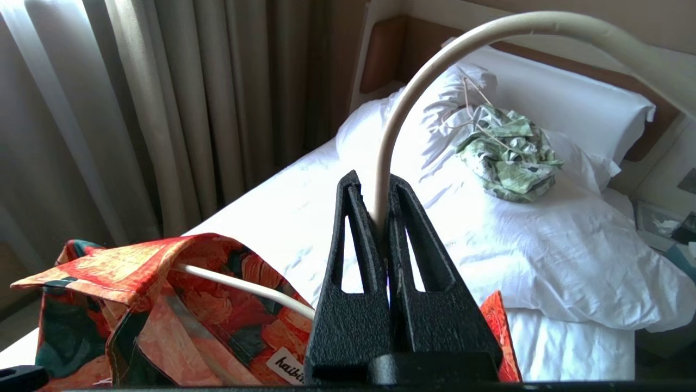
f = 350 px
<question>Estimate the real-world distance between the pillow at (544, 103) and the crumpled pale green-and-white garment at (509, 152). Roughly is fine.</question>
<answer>0.5 m</answer>
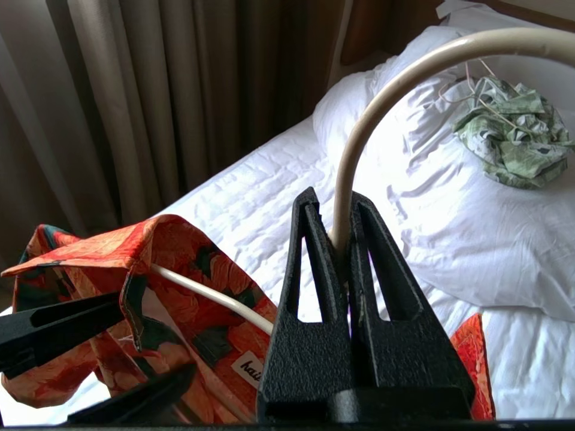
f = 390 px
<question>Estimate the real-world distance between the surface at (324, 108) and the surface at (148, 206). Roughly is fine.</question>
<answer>0.9 m</answer>
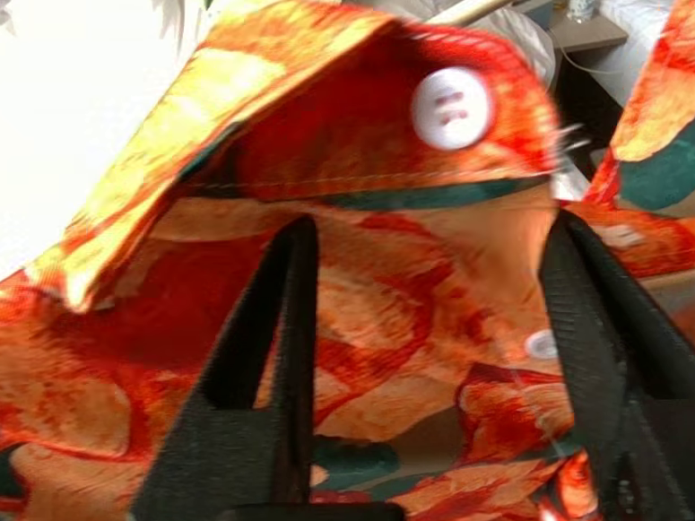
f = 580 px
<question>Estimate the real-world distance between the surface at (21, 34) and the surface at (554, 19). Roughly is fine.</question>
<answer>1.3 m</answer>
